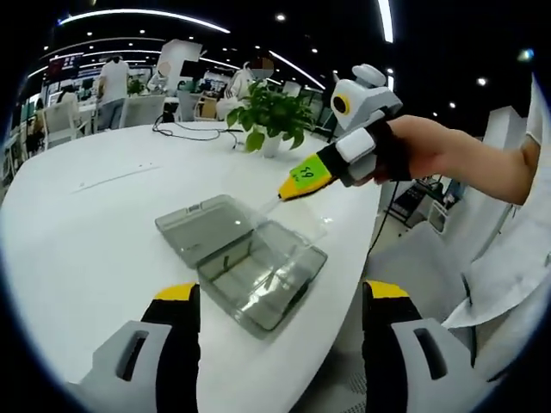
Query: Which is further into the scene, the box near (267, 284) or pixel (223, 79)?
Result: Pixel (223, 79)
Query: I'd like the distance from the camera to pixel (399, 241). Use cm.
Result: 31.8 centimetres
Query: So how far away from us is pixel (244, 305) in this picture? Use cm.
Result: 20.6 centimetres
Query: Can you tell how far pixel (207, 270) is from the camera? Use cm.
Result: 21.0 centimetres
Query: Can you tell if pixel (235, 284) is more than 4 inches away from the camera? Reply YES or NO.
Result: YES
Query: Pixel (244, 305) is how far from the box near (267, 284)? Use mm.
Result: 51 millimetres
